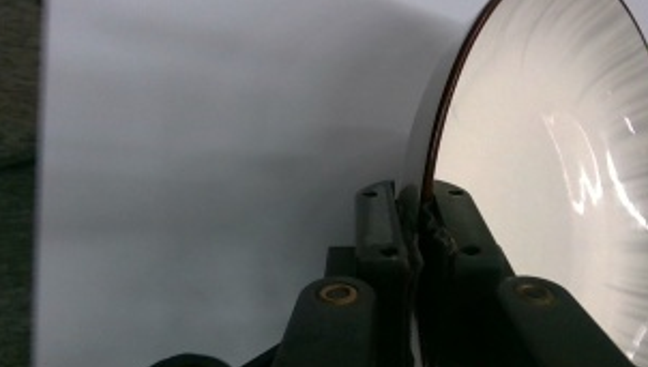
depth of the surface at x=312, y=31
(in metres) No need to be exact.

0.19 m

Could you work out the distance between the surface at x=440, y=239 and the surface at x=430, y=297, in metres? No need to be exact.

0.01 m

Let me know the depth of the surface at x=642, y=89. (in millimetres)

186 mm

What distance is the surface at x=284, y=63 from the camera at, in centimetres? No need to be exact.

18 cm

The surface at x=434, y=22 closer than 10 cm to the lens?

Nope

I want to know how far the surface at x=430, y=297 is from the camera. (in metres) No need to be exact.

0.08 m

